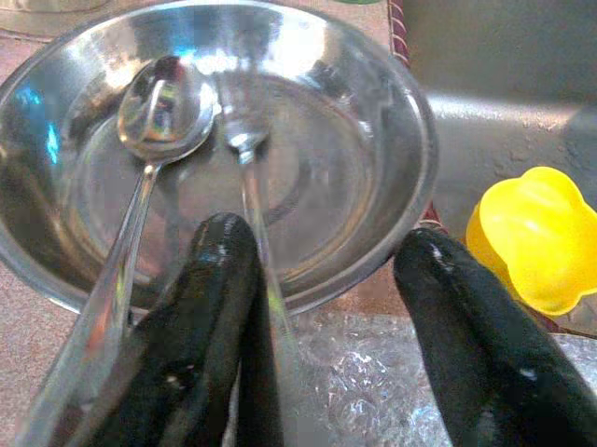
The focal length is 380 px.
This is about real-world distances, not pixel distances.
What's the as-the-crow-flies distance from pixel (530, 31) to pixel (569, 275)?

Around 22.4 centimeters.

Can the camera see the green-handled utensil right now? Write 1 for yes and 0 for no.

0

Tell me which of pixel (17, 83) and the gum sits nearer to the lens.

The camera can't see the gum from here.

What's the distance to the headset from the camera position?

There isn't a headset in this view.

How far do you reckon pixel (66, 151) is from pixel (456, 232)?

The distance is about 31.3 centimeters.

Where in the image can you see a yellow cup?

(527, 237)

